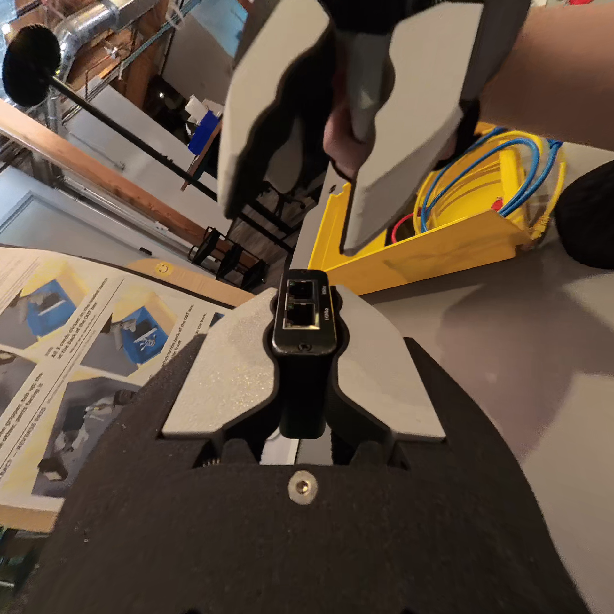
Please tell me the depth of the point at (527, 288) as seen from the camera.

28.5 centimetres

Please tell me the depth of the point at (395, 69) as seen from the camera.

8.6 centimetres

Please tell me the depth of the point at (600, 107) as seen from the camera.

15.6 centimetres

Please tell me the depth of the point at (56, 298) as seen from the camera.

34.9 centimetres

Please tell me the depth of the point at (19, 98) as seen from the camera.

135.0 centimetres

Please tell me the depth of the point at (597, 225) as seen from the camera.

24.9 centimetres

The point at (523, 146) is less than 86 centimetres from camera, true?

yes

